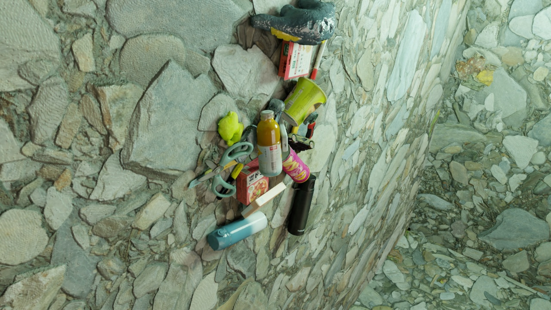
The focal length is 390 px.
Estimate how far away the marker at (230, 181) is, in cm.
112.6
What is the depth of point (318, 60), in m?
1.252
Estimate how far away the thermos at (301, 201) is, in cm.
151.0
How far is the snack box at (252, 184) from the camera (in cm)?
120.5
